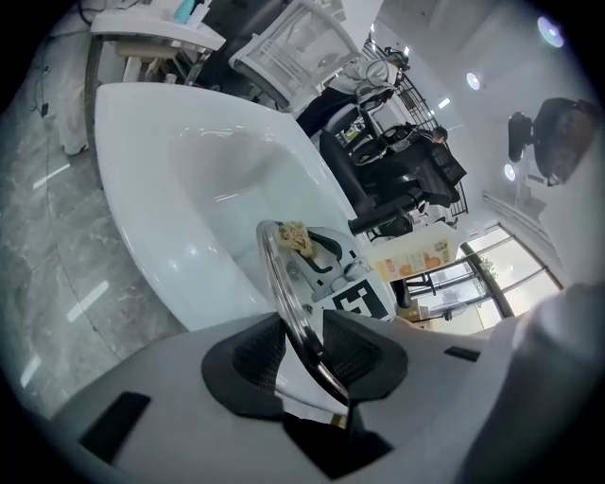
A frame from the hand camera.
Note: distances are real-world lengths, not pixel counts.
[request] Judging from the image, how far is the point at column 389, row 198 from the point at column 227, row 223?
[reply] The real-world distance between the point at column 389, row 198 and the point at column 227, row 223 is approximately 95.5 cm.
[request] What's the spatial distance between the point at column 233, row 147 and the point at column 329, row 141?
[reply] A string stretched from the point at column 233, row 147 to the point at column 329, row 141 would measure 62.0 cm.
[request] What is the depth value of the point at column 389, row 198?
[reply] Seen from the camera, the point at column 389, row 198 lies at a depth of 83.1 cm.
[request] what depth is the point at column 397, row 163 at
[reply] The distance between the lens and the point at column 397, row 163 is 78.8 cm.
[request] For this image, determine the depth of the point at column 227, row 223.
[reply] Seen from the camera, the point at column 227, row 223 lies at a depth of 22.4 cm.
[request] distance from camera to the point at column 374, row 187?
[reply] The distance from the camera to the point at column 374, row 187 comes out to 87.7 cm.
